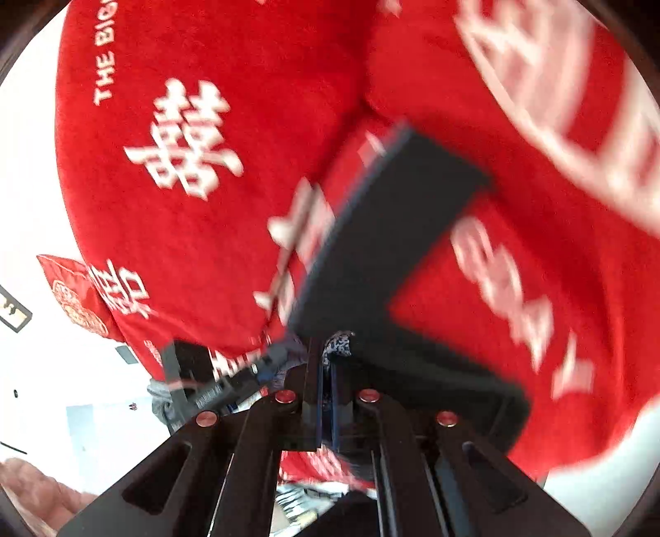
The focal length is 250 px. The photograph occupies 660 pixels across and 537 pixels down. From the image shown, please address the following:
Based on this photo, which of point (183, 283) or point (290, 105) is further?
point (183, 283)

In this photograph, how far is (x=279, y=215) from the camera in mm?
340

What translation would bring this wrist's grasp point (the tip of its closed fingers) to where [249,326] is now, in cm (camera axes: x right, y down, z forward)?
(-16.7, 6.4, 41.2)

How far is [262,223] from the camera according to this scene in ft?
1.16

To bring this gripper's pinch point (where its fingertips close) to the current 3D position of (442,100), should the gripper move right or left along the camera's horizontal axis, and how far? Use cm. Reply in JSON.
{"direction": "right", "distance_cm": 9.8}

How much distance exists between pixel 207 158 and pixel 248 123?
74 mm

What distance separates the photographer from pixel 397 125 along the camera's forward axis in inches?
8.80

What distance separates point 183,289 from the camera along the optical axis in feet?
1.48

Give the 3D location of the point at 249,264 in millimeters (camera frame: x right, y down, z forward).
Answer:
(-125, -28, 410)

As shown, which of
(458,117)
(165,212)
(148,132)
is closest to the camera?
(458,117)

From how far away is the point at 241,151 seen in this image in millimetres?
282

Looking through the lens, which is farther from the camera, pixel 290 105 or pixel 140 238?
pixel 140 238

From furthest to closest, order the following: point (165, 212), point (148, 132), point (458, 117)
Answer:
point (165, 212) → point (148, 132) → point (458, 117)

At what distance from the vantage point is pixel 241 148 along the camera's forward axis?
0.28 metres

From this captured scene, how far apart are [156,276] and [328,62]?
45.7cm

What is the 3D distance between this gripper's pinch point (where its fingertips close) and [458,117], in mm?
201

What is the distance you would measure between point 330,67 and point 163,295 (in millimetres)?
501

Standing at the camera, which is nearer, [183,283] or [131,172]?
[131,172]

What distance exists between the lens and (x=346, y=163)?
288 millimetres

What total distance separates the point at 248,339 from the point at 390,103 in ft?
1.79

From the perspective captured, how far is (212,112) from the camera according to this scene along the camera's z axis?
0.24 meters

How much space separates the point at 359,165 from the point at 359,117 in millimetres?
62

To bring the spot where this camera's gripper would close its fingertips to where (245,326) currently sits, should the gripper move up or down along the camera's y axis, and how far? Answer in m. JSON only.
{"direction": "down", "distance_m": 0.063}

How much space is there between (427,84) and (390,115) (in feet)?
0.23

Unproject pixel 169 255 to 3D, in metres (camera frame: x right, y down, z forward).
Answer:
(-0.274, -0.046, 0.388)

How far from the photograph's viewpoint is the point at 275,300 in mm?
473

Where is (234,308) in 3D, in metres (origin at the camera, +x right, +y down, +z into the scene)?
(-0.185, 0.057, 0.500)
